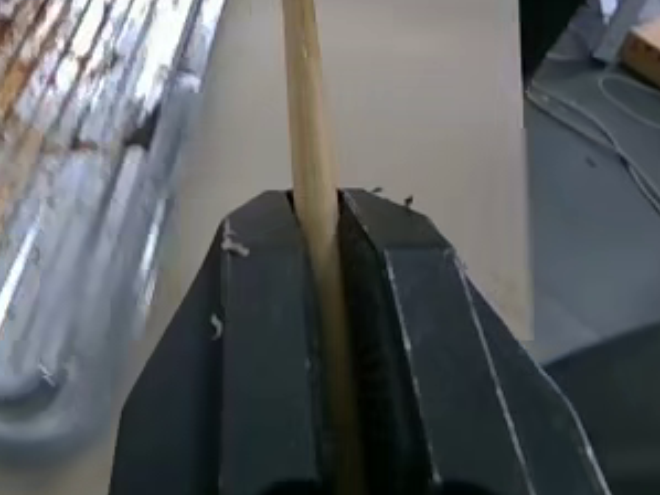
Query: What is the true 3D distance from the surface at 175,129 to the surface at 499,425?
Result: I get 183 mm.
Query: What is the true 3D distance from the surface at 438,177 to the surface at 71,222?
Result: I get 109 mm.
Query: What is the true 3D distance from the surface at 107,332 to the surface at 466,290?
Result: I get 123 mm.
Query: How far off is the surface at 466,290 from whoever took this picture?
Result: The surface at 466,290 sits about 74 mm away.
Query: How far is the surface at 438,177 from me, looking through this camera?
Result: Roughly 256 mm.
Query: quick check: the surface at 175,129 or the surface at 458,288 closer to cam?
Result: The closer one is the surface at 458,288.
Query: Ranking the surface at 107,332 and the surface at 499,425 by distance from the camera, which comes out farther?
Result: The surface at 107,332.
